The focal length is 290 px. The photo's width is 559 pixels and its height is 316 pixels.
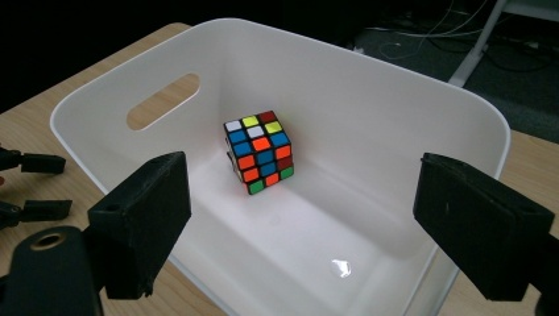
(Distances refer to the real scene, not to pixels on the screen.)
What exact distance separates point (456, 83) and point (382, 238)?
1.42m

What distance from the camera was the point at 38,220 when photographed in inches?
11.57

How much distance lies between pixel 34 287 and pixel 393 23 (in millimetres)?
2193

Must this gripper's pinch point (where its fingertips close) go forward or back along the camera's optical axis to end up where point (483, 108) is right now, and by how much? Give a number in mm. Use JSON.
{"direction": "forward", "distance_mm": 62}

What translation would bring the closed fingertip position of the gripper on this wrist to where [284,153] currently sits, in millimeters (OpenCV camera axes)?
(-4, -11, 175)

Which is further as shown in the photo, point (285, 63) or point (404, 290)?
point (285, 63)

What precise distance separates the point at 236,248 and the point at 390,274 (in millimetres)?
142

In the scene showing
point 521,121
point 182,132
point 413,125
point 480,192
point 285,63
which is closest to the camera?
point 480,192

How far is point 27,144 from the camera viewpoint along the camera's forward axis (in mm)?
401

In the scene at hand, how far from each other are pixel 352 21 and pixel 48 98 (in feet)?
5.37

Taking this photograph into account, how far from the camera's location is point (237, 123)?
30.2 centimetres

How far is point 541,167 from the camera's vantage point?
1.021ft

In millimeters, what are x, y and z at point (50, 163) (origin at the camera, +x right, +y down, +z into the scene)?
(-278, 8, 347)

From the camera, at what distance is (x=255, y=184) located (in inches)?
11.95

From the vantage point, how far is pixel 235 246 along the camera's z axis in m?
0.28

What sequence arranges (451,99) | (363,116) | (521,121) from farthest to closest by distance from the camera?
(521,121)
(363,116)
(451,99)

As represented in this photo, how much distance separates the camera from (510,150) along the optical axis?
330mm

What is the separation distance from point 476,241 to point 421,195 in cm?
2.3

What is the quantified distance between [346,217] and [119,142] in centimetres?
22.5

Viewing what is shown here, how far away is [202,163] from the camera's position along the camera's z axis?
0.34 metres

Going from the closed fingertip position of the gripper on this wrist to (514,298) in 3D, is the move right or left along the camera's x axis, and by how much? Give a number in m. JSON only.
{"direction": "right", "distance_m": 0.047}

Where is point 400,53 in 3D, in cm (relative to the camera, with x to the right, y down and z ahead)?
(69.8, -60.3, 164.4)

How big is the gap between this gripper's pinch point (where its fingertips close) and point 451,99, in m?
0.14

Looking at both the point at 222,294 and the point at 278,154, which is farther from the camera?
the point at 278,154

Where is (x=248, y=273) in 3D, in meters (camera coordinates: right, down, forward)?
(-0.028, 0.105, 0.260)

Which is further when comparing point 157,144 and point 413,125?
point 157,144

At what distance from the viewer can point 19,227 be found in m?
0.31
